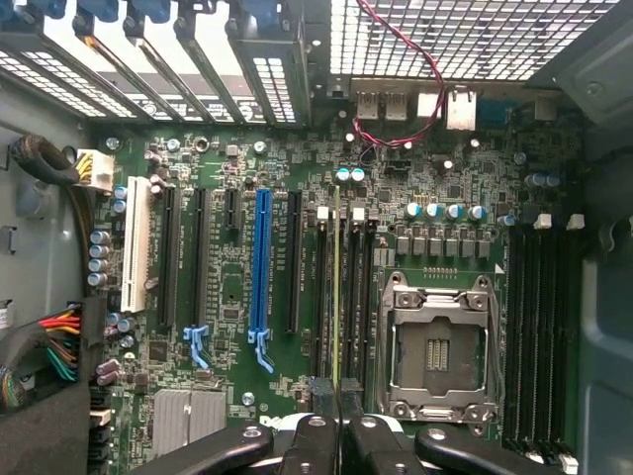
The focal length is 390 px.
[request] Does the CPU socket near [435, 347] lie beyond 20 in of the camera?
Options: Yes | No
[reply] No
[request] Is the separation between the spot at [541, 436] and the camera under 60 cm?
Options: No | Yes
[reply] Yes
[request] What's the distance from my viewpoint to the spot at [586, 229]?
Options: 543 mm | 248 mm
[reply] 248 mm
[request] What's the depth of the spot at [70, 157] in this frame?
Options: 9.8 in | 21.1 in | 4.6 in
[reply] 9.8 in
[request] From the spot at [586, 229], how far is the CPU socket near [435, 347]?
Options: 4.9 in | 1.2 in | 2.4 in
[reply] 4.9 in
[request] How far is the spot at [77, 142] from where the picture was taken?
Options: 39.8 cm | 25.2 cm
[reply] 25.2 cm
